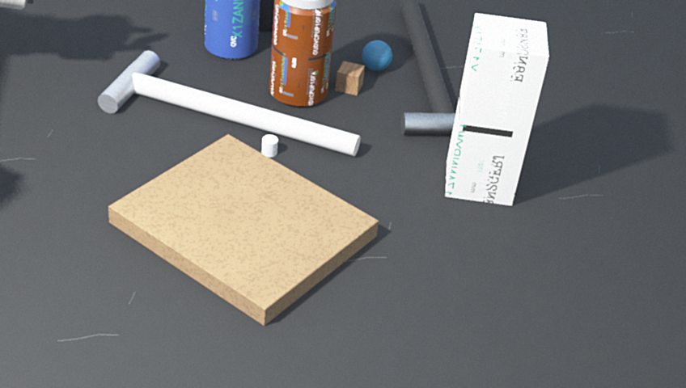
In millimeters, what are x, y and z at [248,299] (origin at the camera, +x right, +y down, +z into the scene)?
(-91, 102, 1027)

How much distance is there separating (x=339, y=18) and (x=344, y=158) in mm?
329

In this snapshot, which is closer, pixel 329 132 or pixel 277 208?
pixel 277 208

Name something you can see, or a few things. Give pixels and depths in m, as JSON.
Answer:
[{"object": "hammer", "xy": [430, 80], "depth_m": 1.360}, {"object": "ball", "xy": [377, 55], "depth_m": 1.381}]

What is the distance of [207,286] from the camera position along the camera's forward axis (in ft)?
3.487

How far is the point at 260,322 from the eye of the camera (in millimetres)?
1032

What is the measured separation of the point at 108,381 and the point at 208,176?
0.938 feet

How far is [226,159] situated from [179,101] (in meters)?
0.138

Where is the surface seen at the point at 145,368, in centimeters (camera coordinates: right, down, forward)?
(-18.2, 16.0, 97.7)

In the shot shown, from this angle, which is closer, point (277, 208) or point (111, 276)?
point (111, 276)

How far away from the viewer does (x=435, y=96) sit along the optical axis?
1.332 meters

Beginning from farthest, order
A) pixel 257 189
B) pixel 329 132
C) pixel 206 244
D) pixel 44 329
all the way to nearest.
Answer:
pixel 329 132, pixel 257 189, pixel 206 244, pixel 44 329

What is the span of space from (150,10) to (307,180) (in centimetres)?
44.8

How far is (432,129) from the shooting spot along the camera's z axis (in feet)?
4.234

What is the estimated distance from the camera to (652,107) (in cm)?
140.2

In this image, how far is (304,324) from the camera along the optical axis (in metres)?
1.039

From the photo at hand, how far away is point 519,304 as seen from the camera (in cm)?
108.9

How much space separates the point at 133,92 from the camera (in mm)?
1301
